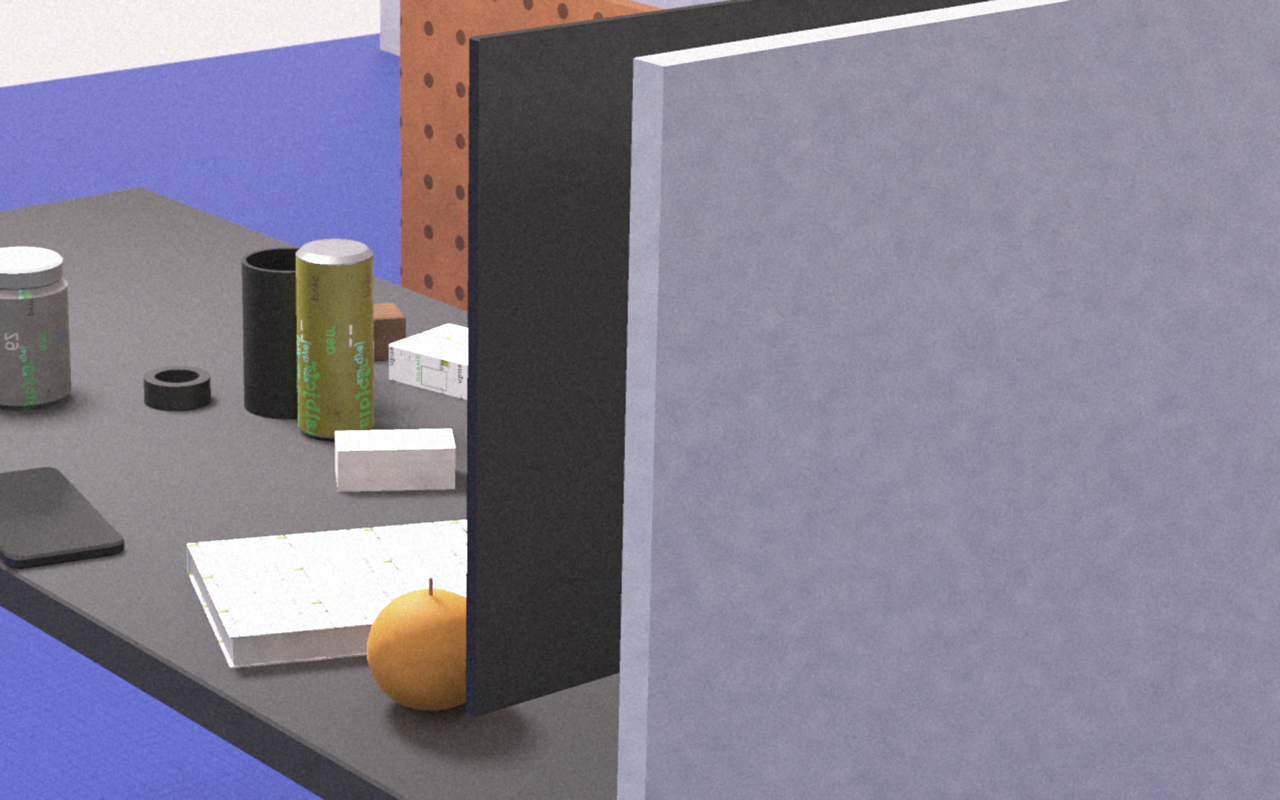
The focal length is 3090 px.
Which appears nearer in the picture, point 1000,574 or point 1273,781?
point 1000,574

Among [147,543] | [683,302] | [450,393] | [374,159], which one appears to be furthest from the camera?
[374,159]

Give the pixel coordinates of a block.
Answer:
(395,460)

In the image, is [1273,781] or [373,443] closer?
[1273,781]

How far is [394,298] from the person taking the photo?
8.173 ft

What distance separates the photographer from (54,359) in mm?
2201

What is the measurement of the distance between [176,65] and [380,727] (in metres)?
5.59

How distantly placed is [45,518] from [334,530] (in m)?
0.18

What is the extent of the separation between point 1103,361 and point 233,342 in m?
0.96

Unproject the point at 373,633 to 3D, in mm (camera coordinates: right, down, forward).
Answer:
(-148, 129, 1715)

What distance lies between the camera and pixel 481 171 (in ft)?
4.76

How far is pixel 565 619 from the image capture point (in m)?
1.56

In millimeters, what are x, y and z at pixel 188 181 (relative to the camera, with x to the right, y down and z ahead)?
(-896, -433, 6138)

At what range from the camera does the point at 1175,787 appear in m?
1.73

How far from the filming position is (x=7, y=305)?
2.17 meters

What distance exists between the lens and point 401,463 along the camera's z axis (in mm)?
2062

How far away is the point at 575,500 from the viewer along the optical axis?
1542mm
